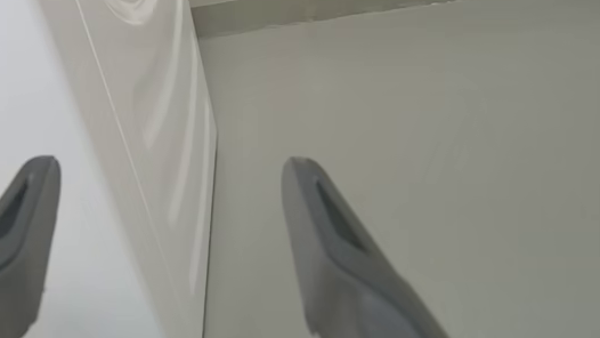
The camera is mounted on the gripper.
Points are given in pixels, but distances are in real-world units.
Question: Next, the distance between the spot at pixel (429, 153) and the spot at pixel (171, 158). No need to be exact.
Answer: roughly 0.38 m

Question: Depth to the spot at pixel (392, 313), please. No need to be exact.
Answer: roughly 0.08 m

Question: Under 0.6 m from the camera, the spot at pixel (461, 94)? (yes/no)
Answer: no

Question: depth of the spot at pixel (171, 158)
No need to be exact.
Answer: roughly 0.49 m

Question: Can you tell how far the spot at pixel (292, 88) is from the camera? No need to be exact.
Answer: roughly 0.89 m

Question: Camera-to-spot at pixel (1, 102) range? No need to be exact.
Answer: roughly 0.27 m

